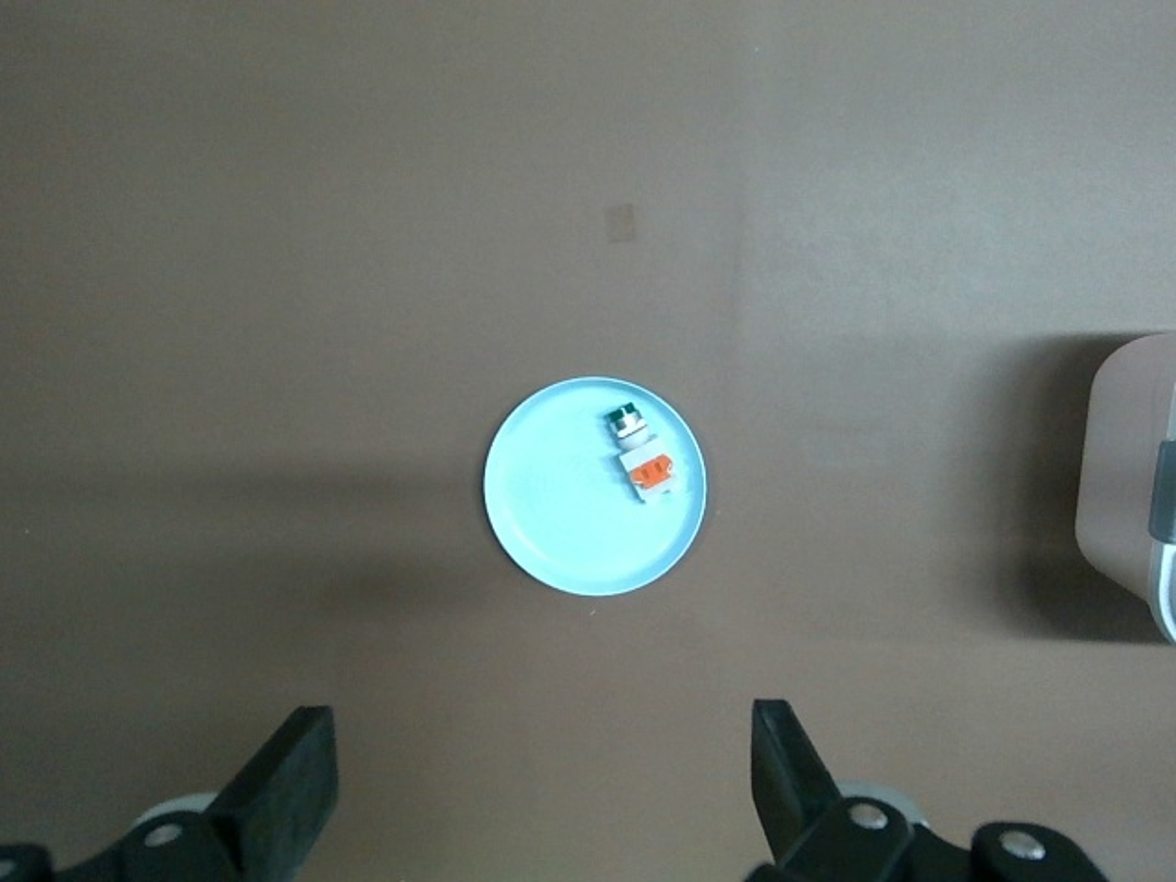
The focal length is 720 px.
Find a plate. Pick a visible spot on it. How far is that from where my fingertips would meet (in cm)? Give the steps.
Where the fingertips would meet: at (550, 717), depth ≈ 16.4 cm
Plate: at (550, 515), depth ≈ 60.2 cm
Forward = object depth - fingertip depth = 60.2 - 16.4 = 43.8 cm
Right of the fingertips ≈ -2.7 cm
Down from the fingertips ≈ -0.6 cm
Straight-line distance = √(forward² + right² + down²) = √(43.8² + (-2.7)² + (-0.6)²) = 43.9 cm
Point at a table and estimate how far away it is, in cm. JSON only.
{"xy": [542, 770], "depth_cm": 64.2}
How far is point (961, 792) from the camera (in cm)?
62.3
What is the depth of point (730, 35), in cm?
54.1
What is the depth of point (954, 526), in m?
0.589
